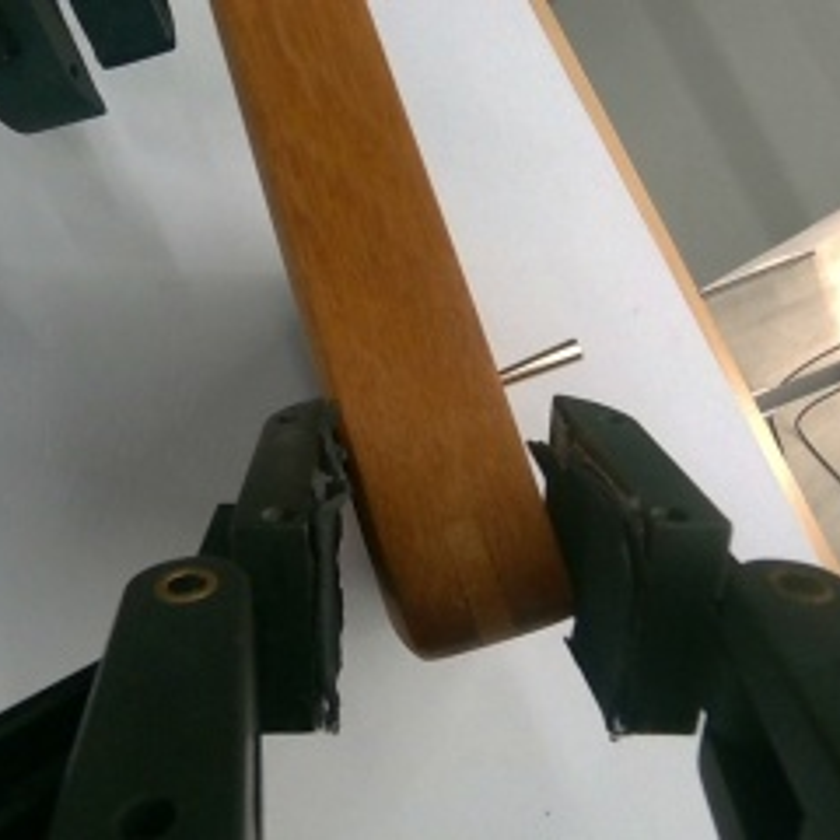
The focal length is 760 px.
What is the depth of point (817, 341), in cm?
223.2
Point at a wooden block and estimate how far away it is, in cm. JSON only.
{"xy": [393, 316], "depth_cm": 10.3}
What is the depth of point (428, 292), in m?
0.105
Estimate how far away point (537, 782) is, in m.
0.240
